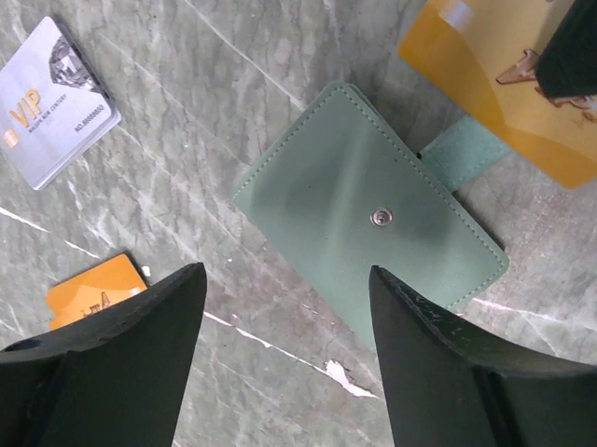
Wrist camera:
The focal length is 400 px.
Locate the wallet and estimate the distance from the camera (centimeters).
[355, 206], 16.7 cm
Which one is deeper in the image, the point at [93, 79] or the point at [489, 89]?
point at [93, 79]
